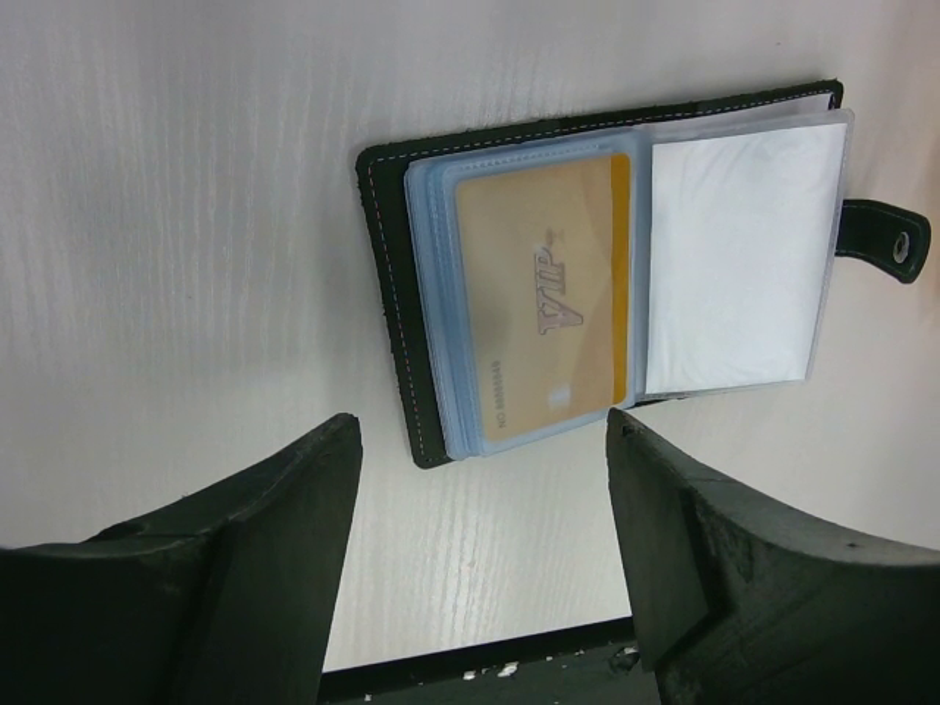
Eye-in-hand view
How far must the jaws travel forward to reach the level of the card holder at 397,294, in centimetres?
Along the gripper's pointing direction, the card holder at 397,294 lies ahead of the fingertips by 3.5 centimetres.
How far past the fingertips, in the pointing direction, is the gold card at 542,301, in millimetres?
Counting only the direction the gripper points, the gold card at 542,301 is ahead of the jaw tips by 43 millimetres.
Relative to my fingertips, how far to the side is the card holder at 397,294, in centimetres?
The sideways correction needed to align the end effector with the card holder at 397,294 is 2.4 centimetres left.
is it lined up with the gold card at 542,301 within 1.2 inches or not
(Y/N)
Y
